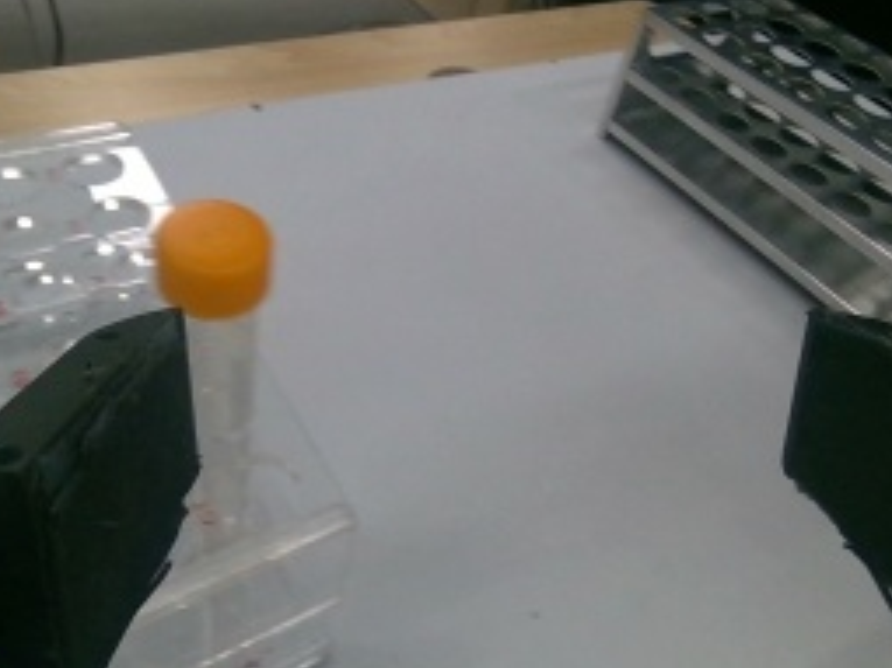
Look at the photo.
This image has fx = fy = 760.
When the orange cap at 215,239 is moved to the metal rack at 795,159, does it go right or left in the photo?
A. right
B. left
A
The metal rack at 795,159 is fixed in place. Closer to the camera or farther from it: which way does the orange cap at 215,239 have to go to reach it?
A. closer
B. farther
B
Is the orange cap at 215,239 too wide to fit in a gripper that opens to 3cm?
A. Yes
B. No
B
